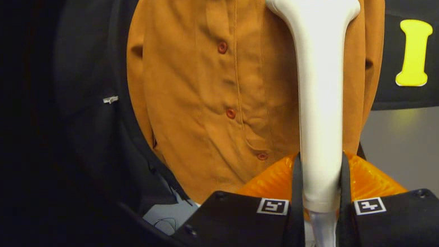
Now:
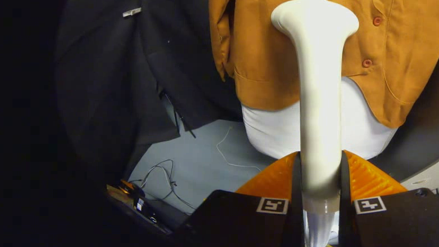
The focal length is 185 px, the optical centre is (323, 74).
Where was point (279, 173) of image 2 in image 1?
on the gripper
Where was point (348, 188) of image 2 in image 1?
on the gripper
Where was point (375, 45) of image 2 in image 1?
hidden
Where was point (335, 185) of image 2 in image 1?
on the gripper
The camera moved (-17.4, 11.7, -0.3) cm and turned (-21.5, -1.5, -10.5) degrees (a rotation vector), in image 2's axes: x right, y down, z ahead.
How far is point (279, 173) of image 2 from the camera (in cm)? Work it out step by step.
Match in image 1: it moves with the camera, so can't triangulate
Depth ≈ 9.9 cm
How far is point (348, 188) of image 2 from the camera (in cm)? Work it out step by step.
Match in image 1: it moves with the camera, so can't triangulate
Depth ≈ 8.4 cm
